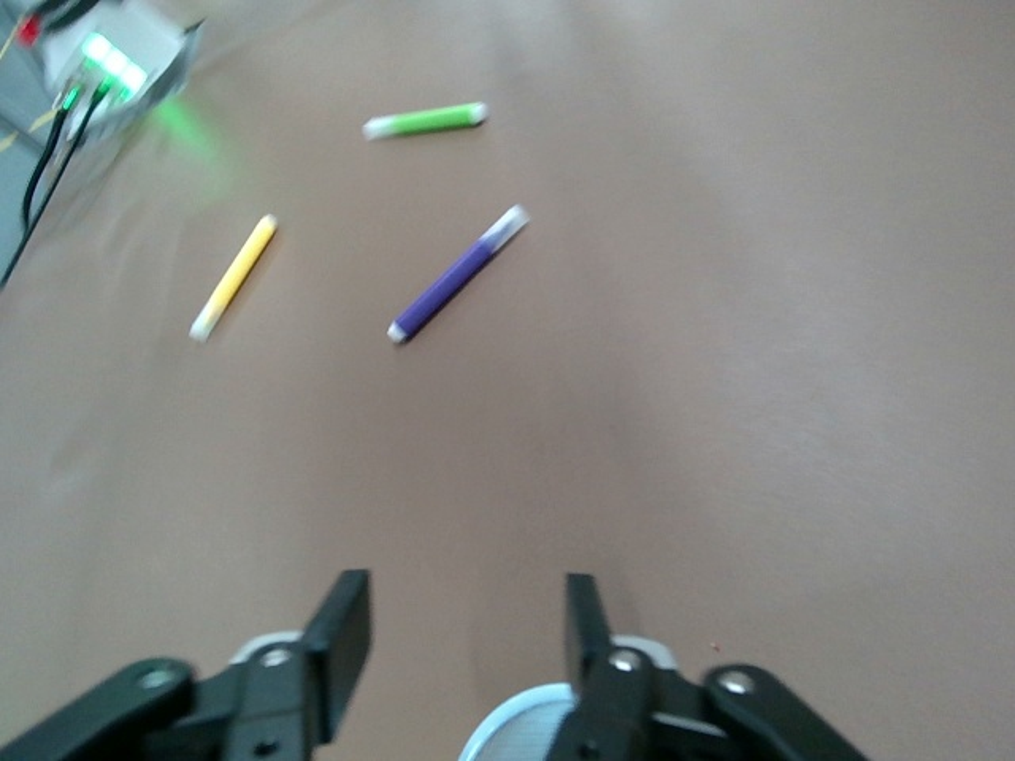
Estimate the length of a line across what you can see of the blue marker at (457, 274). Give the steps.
Real size ≈ 13.6 cm
Opposite edges: (391, 339), (524, 211)
Size in the image = √((524 - 391)² + (339 - 211)²) = 185 px
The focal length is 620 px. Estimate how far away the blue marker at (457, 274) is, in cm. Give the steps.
Distance = focal length × real size / size in the image = 620 × 13.6 / 185 = 45.6 cm
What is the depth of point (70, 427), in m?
0.583
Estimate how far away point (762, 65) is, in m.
0.425
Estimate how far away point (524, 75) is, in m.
0.537
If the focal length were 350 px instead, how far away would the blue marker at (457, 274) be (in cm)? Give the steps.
Distance = focal length × real size / size in the image = 350 × 13.6 / 185 = 25.7 cm
